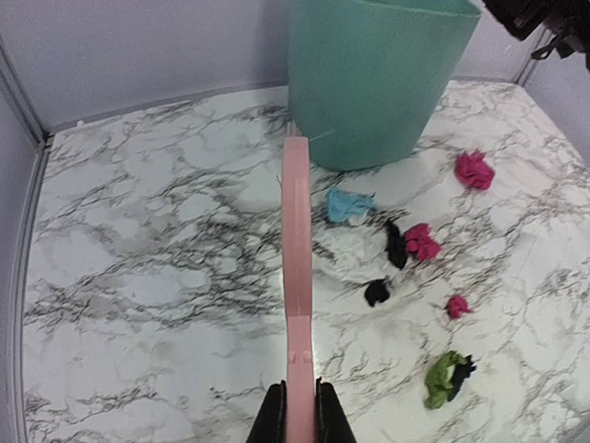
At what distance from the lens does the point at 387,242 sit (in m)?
0.41

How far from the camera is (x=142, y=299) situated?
0.36 m

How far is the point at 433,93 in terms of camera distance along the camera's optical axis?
1.253 feet

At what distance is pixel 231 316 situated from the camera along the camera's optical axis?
35.7 cm

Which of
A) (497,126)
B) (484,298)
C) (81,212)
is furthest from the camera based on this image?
(497,126)

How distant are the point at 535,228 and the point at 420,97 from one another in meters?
0.30

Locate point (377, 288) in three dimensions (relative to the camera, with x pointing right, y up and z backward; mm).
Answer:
(95, -77, -372)

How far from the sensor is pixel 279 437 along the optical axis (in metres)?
0.07

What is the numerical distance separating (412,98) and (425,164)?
0.16 m

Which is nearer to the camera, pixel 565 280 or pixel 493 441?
pixel 493 441

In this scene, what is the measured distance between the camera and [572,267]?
16.38 inches

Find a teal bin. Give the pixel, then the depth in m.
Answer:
(377, 81), 0.340 m

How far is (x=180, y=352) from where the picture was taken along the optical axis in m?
0.33

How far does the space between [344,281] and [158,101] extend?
45.9cm

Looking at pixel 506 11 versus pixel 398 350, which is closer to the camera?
pixel 506 11

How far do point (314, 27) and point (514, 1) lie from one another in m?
0.20

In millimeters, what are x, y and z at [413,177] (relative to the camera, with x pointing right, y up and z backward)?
(182, 68, -487)

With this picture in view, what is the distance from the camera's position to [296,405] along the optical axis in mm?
81

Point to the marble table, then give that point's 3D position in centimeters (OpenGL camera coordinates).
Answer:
(143, 279), at (-18.4, -7.0, -37.3)
